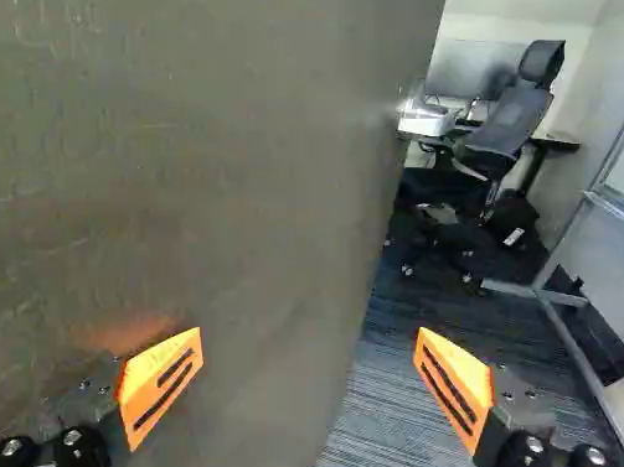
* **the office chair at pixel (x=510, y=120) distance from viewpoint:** 172 centimetres
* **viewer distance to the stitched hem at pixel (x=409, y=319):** not in view
